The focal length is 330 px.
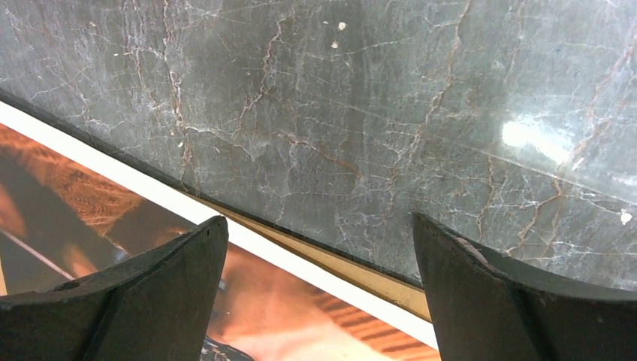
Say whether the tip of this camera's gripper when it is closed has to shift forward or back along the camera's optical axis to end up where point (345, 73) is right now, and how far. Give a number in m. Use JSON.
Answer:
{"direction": "back", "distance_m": 0.019}

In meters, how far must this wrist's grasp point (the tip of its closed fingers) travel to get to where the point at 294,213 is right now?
0.02

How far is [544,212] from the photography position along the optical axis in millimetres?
133

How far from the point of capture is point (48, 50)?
0.17 meters

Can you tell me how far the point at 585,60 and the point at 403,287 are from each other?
12.2 centimetres

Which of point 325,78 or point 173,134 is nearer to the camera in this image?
point 325,78

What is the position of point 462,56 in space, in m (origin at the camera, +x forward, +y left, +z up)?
(0.116, -0.050, 0.045)

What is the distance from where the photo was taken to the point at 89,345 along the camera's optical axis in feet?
0.20

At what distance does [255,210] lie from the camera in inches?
6.91

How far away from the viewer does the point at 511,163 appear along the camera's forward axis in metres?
0.13

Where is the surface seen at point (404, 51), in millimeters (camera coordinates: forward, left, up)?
(121, -30, 48)

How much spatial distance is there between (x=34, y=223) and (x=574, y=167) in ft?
1.07

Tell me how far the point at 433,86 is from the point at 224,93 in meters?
0.09

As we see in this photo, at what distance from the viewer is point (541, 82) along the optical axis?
113mm

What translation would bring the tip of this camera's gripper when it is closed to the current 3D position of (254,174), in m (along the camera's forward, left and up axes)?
(0.016, 0.033, 0.022)

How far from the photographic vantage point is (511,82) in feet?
0.38

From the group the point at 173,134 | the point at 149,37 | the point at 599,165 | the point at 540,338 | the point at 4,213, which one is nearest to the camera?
the point at 540,338

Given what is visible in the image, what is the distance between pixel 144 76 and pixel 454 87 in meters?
0.14

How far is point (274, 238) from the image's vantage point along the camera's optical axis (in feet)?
0.58

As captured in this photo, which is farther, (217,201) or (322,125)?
(217,201)

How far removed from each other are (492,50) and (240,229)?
14.3 centimetres

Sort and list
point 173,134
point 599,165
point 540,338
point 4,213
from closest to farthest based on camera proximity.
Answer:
point 540,338, point 599,165, point 173,134, point 4,213

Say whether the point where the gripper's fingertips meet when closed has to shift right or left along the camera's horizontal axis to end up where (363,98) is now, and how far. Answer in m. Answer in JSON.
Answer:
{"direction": "right", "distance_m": 0.018}

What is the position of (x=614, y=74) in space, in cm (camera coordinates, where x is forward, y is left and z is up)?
(10.6, -9.6, 3.5)

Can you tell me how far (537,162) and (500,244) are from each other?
41mm

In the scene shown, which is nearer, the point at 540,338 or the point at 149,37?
the point at 540,338

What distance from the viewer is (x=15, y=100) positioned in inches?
7.40
